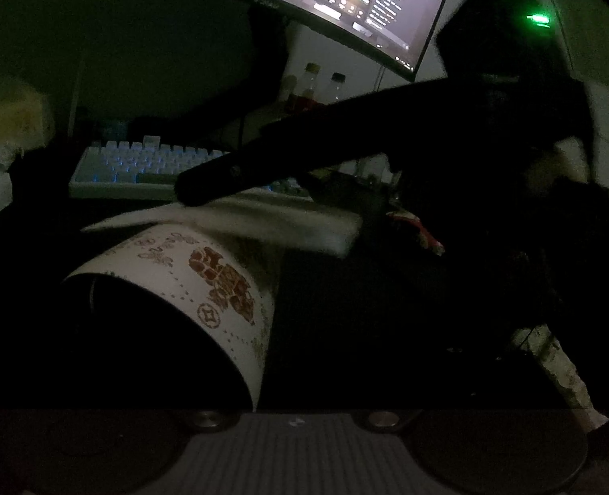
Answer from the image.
From the viewpoint of this photo, the backlit keyboard at [138, 163] is 311 mm away.
Of the two, the spot at pixel [353, 39] and the spot at pixel [322, 191], the farther is the spot at pixel [322, 191].
The spot at pixel [119, 48] and the spot at pixel [363, 184] differ in depth, and the closer of them is the spot at pixel [119, 48].
Along the camera's viewing axis, the lit monitor at [359, 19] is 330 mm out.
The segment joining the lit monitor at [359, 19] and the backlit keyboard at [138, 163] has a length of 360 mm.
